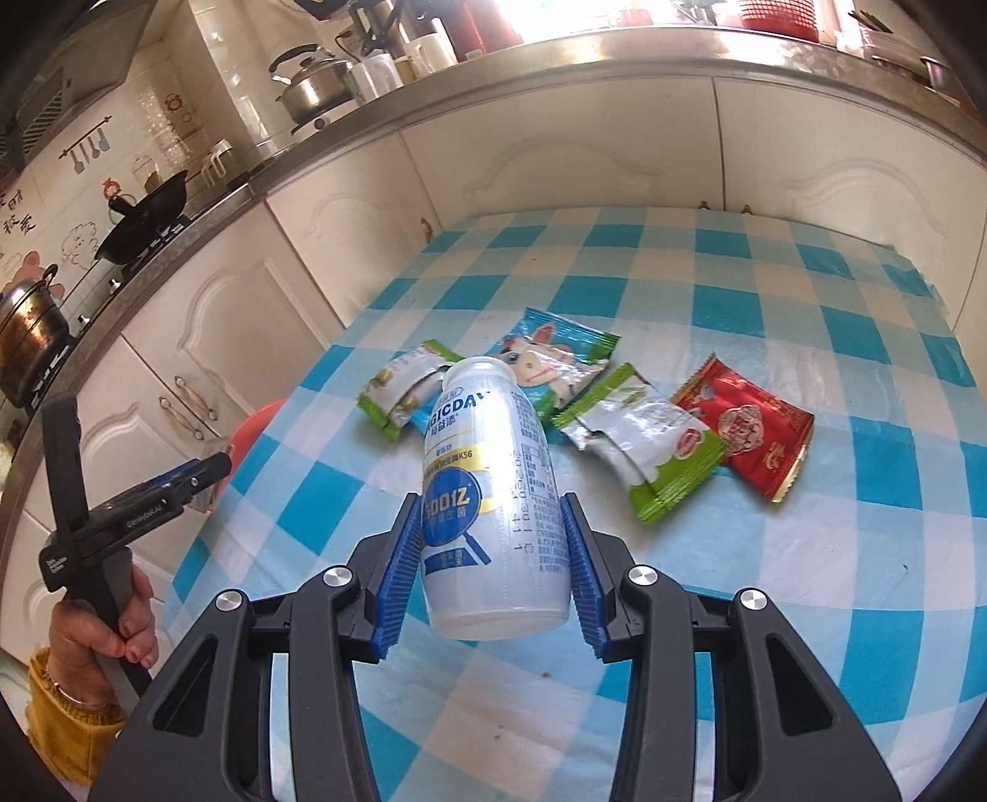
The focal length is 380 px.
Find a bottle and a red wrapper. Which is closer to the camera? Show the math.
Bottle: pixel (495, 555), depth ~ 8.7 cm
Red wrapper: pixel (765, 432), depth ~ 15.1 cm
Compare the depths: 8.7 < 15.1
Closer to the camera: bottle
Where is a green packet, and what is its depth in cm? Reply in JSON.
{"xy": [659, 449], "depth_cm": 16.2}
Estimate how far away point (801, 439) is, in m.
0.144
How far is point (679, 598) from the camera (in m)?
0.065
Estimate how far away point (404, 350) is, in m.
0.310
